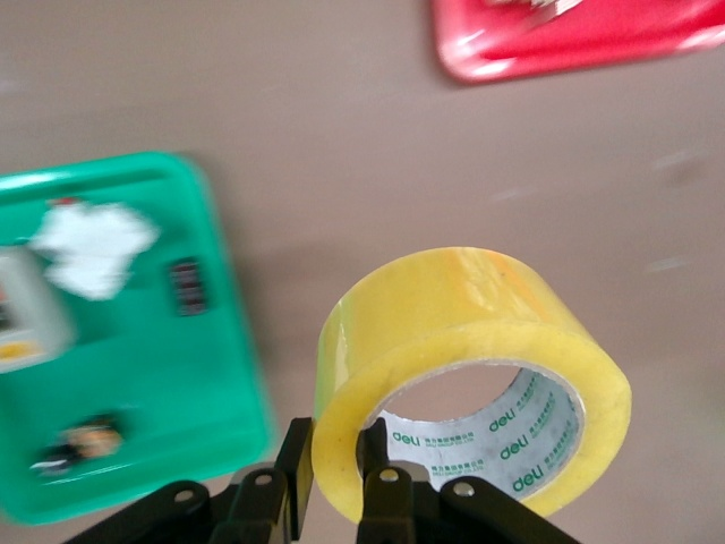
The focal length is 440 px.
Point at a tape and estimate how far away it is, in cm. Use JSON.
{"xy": [438, 311], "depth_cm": 13.5}
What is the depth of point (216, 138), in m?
0.397
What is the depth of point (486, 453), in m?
0.192
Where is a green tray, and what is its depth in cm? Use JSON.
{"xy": [177, 376], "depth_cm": 45.4}
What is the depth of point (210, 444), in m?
0.480
